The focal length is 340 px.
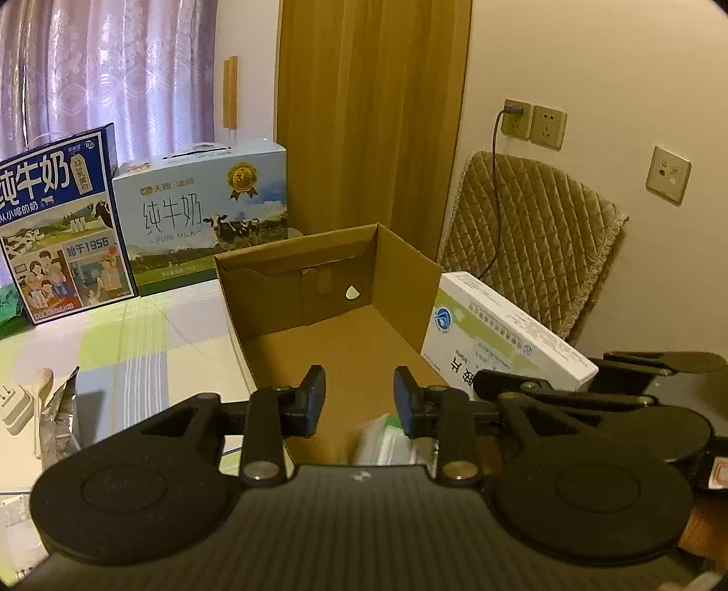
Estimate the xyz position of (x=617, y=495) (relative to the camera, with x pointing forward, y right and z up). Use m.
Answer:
(0.041, 0.048, -0.039)

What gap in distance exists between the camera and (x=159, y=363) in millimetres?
369

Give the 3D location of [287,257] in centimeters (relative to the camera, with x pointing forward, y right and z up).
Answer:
(38.6, -8.5, 3.8)

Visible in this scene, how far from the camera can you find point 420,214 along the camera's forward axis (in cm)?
91.6

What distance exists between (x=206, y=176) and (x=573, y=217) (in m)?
0.660

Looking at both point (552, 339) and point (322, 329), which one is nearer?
point (552, 339)

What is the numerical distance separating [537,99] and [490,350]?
700mm

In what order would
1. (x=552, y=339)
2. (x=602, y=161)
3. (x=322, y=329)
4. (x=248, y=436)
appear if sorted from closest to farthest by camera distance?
1. (x=248, y=436)
2. (x=552, y=339)
3. (x=322, y=329)
4. (x=602, y=161)

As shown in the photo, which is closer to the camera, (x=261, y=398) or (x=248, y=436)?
(x=248, y=436)

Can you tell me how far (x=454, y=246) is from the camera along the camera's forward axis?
85.4cm

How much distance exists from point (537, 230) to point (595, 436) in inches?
27.18

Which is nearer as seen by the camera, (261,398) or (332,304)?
(261,398)

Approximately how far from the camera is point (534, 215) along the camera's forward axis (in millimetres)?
650

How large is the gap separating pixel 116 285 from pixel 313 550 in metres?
0.558

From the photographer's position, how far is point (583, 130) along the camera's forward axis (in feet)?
1.757

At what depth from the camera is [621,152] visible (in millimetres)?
480

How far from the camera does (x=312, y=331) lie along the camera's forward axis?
1.467 feet

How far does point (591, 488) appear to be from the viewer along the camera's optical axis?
0.045m

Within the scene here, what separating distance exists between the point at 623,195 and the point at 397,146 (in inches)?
20.65

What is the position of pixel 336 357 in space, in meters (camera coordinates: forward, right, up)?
(0.414, -0.030, -0.082)

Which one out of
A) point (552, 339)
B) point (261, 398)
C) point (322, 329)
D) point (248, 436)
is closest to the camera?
point (248, 436)

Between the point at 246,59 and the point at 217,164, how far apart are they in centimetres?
45.8

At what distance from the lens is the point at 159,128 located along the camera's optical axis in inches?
41.56
